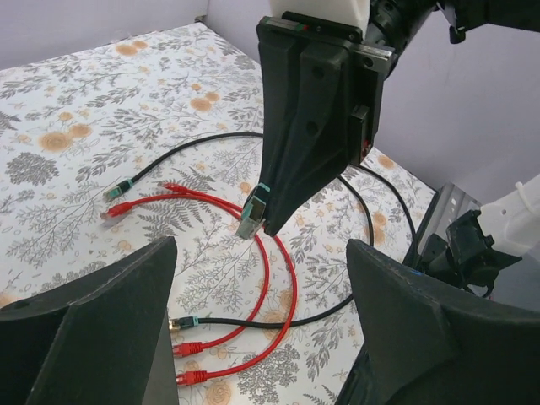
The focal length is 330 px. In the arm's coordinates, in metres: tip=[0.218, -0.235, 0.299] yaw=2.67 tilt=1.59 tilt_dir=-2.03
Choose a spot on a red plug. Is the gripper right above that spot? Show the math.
Red plug: pixel (184, 349)
Spot straight below the gripper: (181, 381)
Gap right in the picture ≈ -0.002 m
Gap up in the picture ≈ 0.031 m
Picture right, in the arm's axes = (cos(yaw), sin(yaw)) = (cos(2.67), sin(2.67)) = (-0.891, 0.454)
Picture up, in the arm's axes = (-sin(yaw), cos(yaw)) = (-0.454, -0.891)
Move = gap right × picture right + gap up × picture up = -0.002 × (-0.891, 0.454) + 0.031 × (-0.454, -0.891) = (-0.012, -0.029) m
Target = tip + move = (0.218, -0.235) + (-0.012, -0.029) = (0.206, -0.264) m
Length of the move = √((-0.012)² + (-0.029)²) = 0.031 m
Lined up (within 0.02 m)? 0.031 ≥ 0.02, so no
